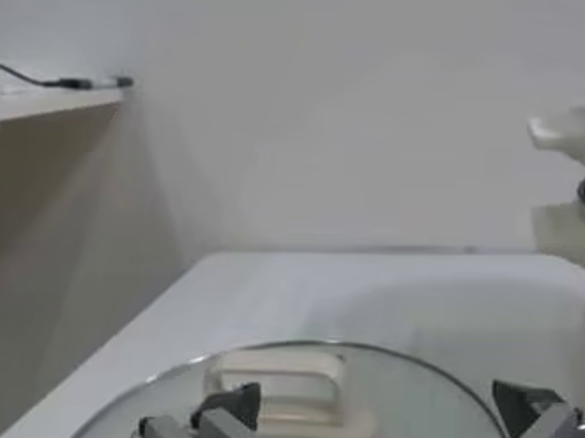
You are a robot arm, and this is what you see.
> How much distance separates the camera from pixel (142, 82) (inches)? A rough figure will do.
Maybe 29 inches.
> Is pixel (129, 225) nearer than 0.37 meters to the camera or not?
no
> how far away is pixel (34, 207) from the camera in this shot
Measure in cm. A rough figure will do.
Estimated at 81 centimeters.
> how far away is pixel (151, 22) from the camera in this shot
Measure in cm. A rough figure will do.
Looks like 71 centimeters.
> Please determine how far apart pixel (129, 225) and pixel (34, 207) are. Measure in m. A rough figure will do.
Looks like 0.14 meters.
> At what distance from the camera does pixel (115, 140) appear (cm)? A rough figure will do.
76 centimeters.
